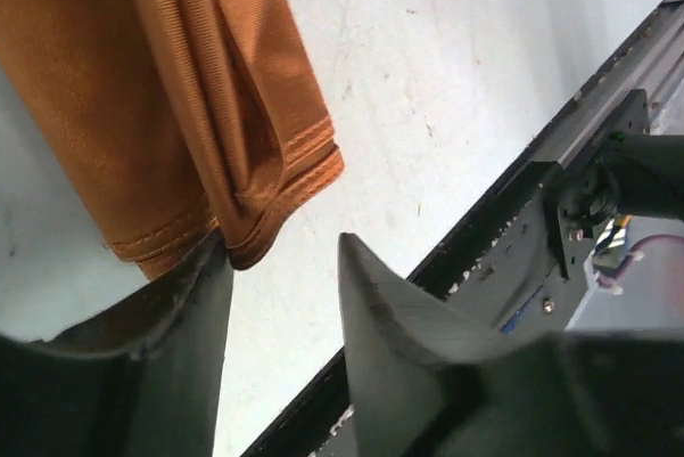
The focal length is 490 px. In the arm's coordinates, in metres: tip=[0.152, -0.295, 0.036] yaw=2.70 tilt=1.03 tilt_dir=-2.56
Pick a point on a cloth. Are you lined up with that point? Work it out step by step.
Cloth: pixel (129, 98)
Spot straight below the gripper: (228, 232)
Error right in the picture ≈ -0.041 m
Error up in the picture ≈ 0.043 m
Picture right, in the arm's axes = (cos(yaw), sin(yaw)) = (cos(2.70), sin(2.70)) = (-0.904, 0.427)
Picture up, in the arm's axes = (-sin(yaw), cos(yaw)) = (-0.427, -0.904)
Move = error right · picture right + error up · picture up = -0.041 · (-0.904, 0.427) + 0.043 · (-0.427, -0.904) = (0.019, -0.056) m
Goal = tip + move = (0.152, -0.295) + (0.019, -0.056) = (0.171, -0.351) m
Length of the move = √(0.019² + (-0.056)²) = 0.059 m
Lined up (within 0.02 m)? 0.059 ≥ 0.02, so no
